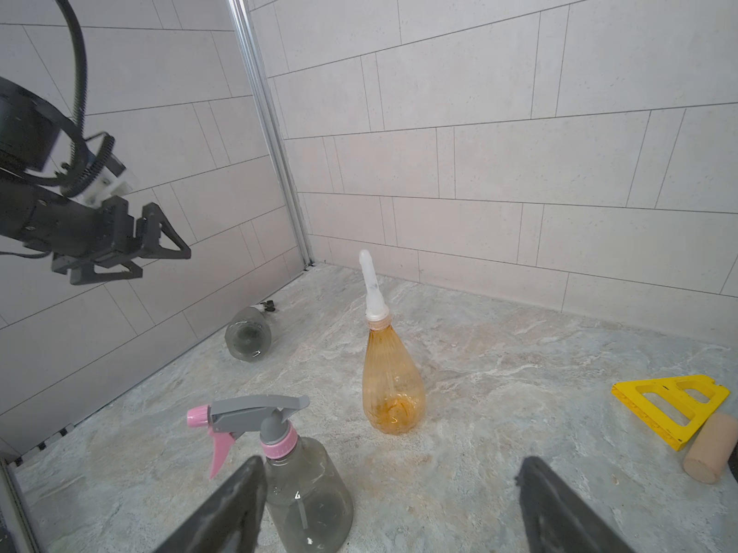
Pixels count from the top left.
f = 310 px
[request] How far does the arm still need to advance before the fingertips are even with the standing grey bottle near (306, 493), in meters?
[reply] 0.124 meters
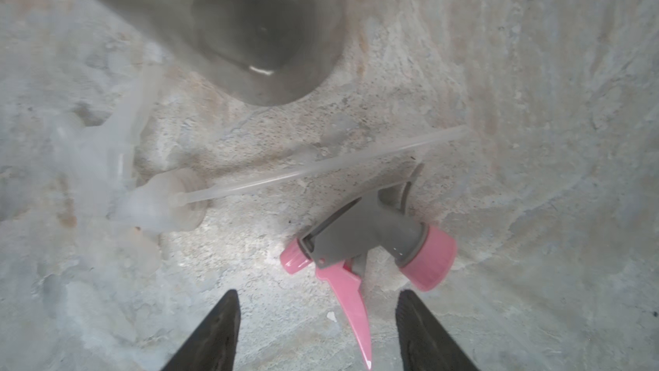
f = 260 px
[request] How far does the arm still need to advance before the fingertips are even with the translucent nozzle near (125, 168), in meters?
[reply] 0.063 meters
